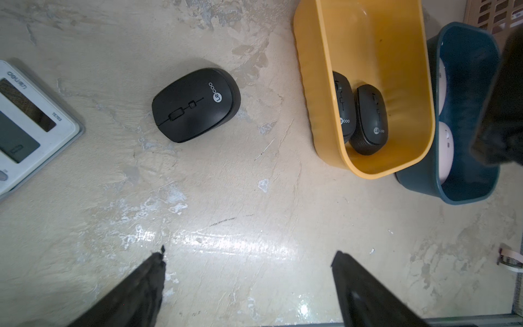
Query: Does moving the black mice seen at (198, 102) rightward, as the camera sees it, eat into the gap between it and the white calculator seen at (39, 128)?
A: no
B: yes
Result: A
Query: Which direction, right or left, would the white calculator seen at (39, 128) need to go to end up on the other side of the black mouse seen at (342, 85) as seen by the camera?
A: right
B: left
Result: A
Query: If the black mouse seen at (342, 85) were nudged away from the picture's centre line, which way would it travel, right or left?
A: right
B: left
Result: A
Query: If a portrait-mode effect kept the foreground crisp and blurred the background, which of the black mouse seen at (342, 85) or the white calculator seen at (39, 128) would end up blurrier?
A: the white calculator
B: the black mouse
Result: B
